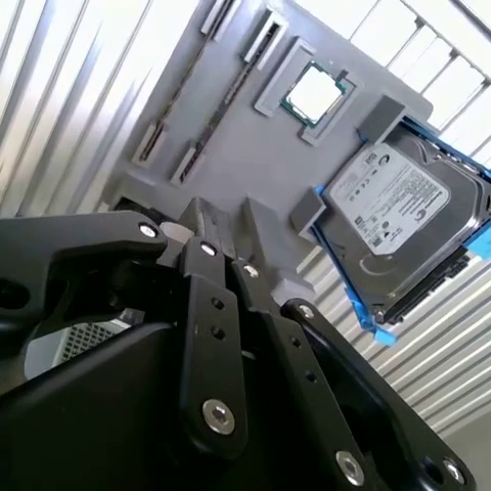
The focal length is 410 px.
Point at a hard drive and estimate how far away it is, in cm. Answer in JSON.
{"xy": [405, 202], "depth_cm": 26.8}
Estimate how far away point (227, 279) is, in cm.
12.3
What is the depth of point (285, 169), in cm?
35.4
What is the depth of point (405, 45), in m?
0.307
